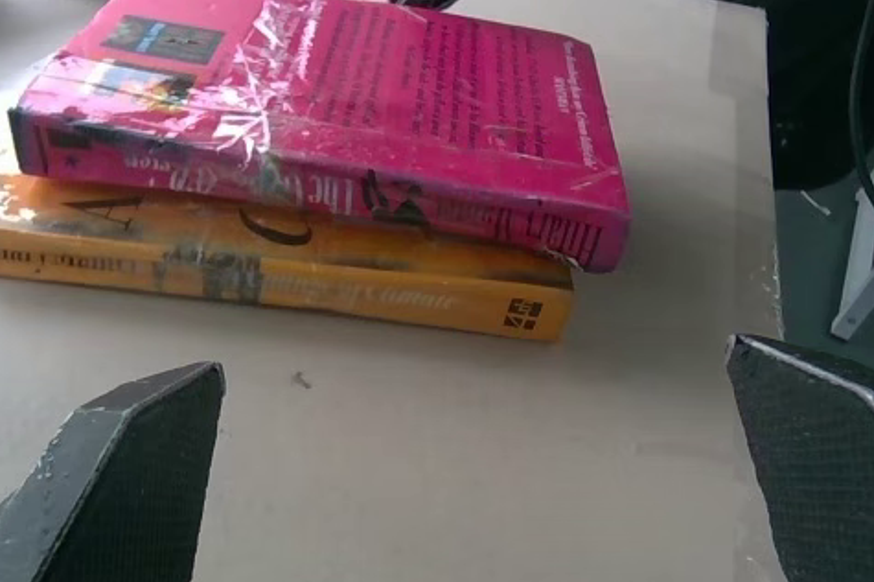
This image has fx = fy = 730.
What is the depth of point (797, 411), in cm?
8.3
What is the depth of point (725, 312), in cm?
32.2
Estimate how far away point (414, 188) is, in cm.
26.6
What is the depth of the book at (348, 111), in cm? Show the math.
True span ≈ 22.8 cm
Endpoints: (51, 60), (616, 158)
Span in the image = √((616 - 51)² + (158 - 60)²) = 573 px
Depth = focal length · true span / span in the image = 730 · 22.8 / 573 = 29.0 cm
